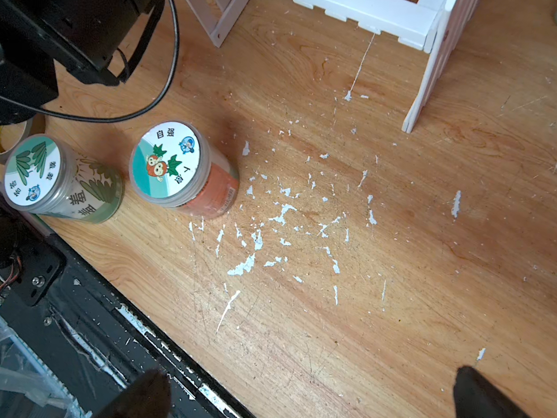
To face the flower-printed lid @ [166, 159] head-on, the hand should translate 14.4 cm left and 0.3 cm up.
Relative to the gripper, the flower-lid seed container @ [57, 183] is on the left.
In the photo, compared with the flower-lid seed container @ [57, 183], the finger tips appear lower.
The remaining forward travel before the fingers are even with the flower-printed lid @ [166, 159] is 22.4 cm.
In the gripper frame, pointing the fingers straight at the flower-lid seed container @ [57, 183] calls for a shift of 27.2 cm left and 2.5 cm down.
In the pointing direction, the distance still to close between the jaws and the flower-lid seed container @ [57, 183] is 23.5 cm.
